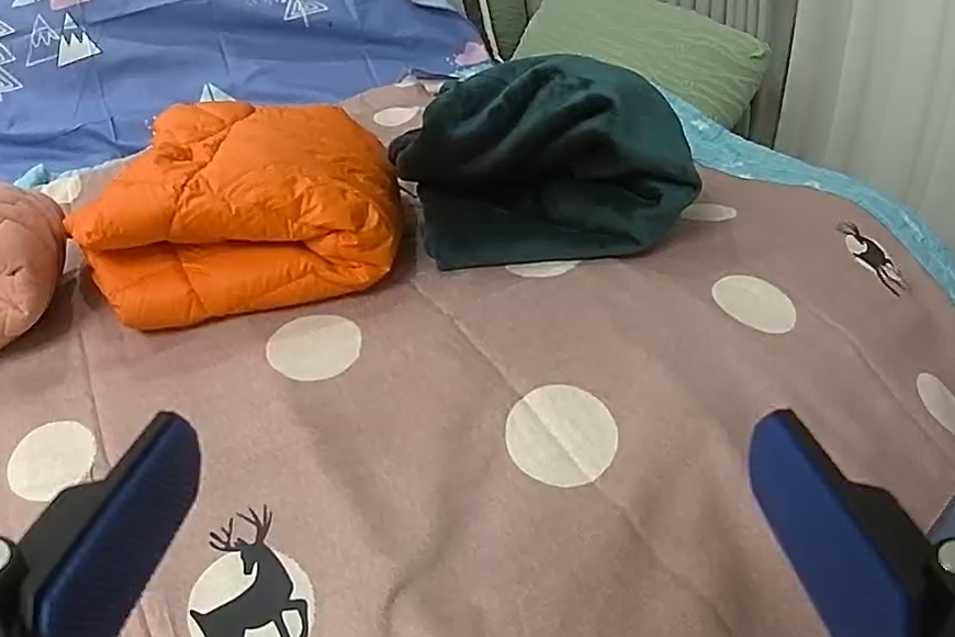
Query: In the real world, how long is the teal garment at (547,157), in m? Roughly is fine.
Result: ~0.25 meters.
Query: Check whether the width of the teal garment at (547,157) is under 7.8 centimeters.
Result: No.
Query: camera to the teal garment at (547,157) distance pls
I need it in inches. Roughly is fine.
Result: ~22 inches.
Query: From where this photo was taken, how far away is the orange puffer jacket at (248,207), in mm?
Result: ~466 millimeters.
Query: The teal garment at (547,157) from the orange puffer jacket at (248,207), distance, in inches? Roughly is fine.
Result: ~10 inches.
